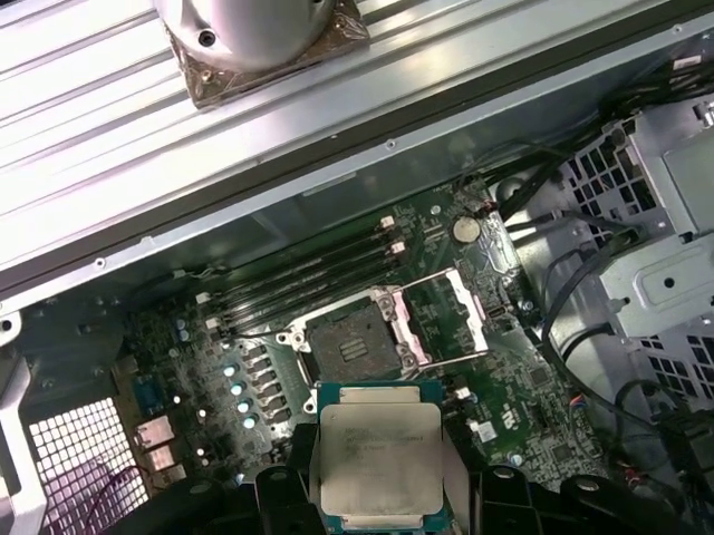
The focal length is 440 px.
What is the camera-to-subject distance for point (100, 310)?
27.6 cm

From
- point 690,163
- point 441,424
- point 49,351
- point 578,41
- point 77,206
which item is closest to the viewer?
point 441,424

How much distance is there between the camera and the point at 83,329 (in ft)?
0.83

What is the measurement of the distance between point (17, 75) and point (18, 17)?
0.05 meters

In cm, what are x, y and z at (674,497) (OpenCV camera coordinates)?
(22.2, 15.7, 30.4)

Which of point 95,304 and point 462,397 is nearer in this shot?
point 95,304

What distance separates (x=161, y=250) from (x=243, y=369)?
0.538ft

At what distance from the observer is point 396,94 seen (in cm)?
37.5

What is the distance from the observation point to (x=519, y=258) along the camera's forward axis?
1.151ft

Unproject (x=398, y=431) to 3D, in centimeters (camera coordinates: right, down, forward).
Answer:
(1.6, 5.6, 15.5)

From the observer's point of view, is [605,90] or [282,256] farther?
[282,256]

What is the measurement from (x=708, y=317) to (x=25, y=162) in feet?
1.70

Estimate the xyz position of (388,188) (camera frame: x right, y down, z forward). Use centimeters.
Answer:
(2.3, -5.6, 29.8)

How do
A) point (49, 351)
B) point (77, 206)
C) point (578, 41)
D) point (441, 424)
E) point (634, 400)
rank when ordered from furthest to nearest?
point (77, 206)
point (634, 400)
point (49, 351)
point (578, 41)
point (441, 424)

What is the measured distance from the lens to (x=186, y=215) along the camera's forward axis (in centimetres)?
19.4

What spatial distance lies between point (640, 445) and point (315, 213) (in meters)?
0.29

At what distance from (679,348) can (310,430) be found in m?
0.28

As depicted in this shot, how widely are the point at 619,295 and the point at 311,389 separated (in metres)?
0.21

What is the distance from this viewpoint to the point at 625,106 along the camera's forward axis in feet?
0.90

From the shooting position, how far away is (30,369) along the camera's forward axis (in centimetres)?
21.1

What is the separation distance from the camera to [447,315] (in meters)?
0.34

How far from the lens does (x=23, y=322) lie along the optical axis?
19.8 centimetres

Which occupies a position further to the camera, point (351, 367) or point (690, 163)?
point (351, 367)
